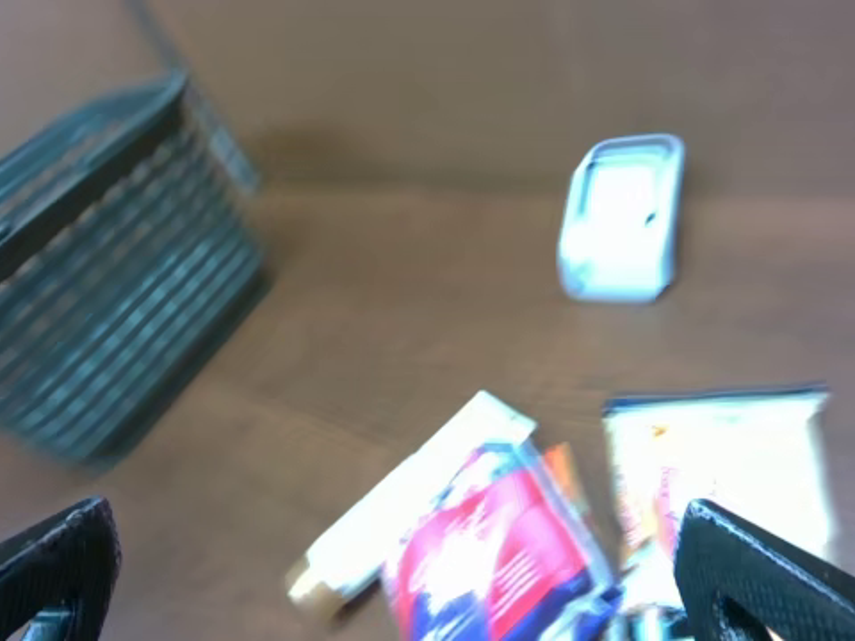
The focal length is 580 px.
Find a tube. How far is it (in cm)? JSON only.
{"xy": [417, 490], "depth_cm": 44.2}
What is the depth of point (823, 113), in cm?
48.7
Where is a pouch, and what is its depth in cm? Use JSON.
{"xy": [497, 533], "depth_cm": 34.5}
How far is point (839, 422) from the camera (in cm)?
39.4
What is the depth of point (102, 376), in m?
0.62
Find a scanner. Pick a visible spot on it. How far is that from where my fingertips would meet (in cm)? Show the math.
Where the fingertips would meet: pixel (392, 530), depth ≈ 9.5 cm
Scanner: pixel (624, 218), depth ≈ 51.7 cm
Ahead = object depth − fingertip depth = 51.7 − 9.5 = 42.2 cm
Right of the fingertips ≈ 20.7 cm
Down from the fingertips ≈ -12.5 cm
Total distance = √(ahead² + right² + down²) = √(42.2² + 20.7² + (-12.5)²) = 48.6 cm
